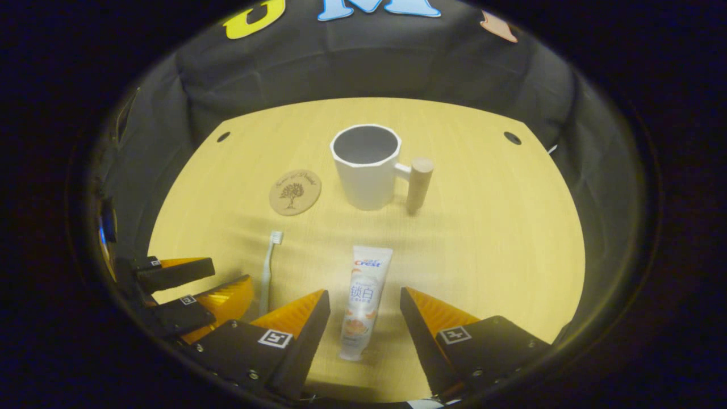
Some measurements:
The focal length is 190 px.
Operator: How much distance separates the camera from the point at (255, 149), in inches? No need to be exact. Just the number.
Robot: 11
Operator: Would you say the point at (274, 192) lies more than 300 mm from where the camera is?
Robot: Nope.
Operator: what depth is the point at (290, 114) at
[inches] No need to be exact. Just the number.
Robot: 14
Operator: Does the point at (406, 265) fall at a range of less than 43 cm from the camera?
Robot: Yep.
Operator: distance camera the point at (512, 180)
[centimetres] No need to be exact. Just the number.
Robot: 22
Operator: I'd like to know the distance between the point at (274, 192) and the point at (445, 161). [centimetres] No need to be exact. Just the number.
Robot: 25
